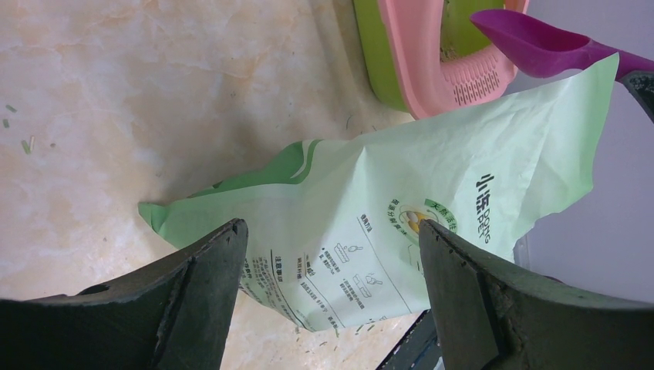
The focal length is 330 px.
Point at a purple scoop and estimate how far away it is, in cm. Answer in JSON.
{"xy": [546, 49], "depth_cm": 33.9}
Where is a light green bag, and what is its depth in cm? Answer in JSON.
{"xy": [482, 167], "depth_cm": 19.5}
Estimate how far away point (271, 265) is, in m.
0.235
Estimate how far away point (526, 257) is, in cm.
89.4
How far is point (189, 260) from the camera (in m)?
0.094
